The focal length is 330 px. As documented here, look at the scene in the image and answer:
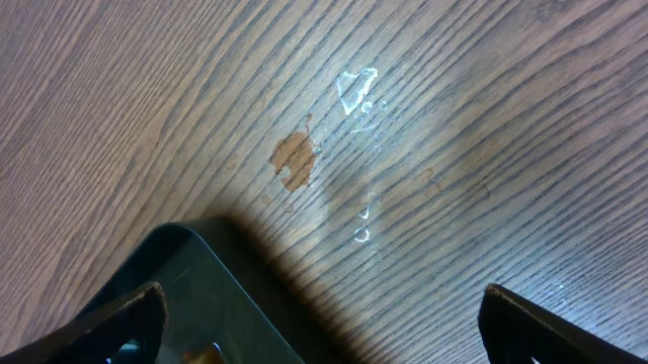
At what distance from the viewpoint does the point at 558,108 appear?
0.532 feet

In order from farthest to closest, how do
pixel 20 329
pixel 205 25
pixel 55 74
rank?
pixel 20 329
pixel 55 74
pixel 205 25

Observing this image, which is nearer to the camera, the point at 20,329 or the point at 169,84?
the point at 169,84

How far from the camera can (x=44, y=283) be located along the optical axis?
11.30 inches

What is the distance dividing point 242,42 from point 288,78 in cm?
3.8

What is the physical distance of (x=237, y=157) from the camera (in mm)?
215

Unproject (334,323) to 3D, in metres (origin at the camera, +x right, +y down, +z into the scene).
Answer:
(0.009, 0.093, 0.214)

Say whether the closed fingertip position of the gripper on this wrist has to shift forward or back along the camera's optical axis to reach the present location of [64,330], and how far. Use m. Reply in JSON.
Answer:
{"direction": "back", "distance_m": 0.029}

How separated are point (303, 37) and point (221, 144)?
0.085 m

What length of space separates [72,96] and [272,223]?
0.605 ft

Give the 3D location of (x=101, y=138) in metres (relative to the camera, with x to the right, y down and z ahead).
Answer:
(-0.165, -0.032, 0.244)

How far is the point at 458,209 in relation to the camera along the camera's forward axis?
0.183 metres

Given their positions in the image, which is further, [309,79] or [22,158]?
[22,158]

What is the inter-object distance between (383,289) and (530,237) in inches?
3.42

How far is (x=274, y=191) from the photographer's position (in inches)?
8.34

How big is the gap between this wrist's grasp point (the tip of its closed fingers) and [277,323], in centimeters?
10.1

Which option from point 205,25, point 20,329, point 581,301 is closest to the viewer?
point 581,301

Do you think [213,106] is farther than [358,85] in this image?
Yes

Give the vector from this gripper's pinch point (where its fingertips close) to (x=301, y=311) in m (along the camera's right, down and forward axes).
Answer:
(-0.013, 0.051, 0.120)

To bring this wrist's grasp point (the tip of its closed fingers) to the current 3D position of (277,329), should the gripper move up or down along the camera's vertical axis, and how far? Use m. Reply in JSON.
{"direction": "down", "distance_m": 0.046}

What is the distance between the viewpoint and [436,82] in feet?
0.577

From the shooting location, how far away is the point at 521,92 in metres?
0.166

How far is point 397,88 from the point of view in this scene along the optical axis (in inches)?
7.15

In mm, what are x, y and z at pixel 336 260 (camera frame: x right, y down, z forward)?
(10, 50, 207)

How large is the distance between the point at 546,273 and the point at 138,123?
0.274 metres

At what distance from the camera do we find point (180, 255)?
0.233 m

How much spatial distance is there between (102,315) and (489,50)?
191 millimetres
